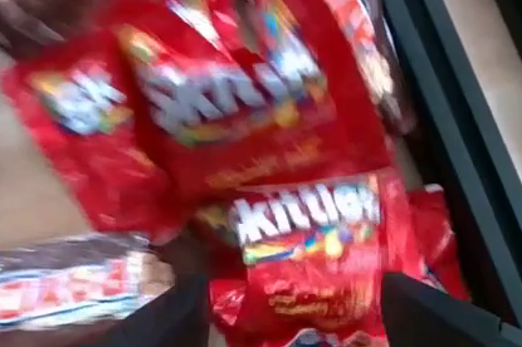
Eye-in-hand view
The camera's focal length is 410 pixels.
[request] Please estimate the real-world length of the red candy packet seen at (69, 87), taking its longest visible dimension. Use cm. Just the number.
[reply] 6.2
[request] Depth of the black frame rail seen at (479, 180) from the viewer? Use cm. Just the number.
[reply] 12.7
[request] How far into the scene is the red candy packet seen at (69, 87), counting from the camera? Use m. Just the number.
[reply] 0.125
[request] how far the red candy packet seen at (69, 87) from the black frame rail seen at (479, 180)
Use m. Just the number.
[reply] 0.130
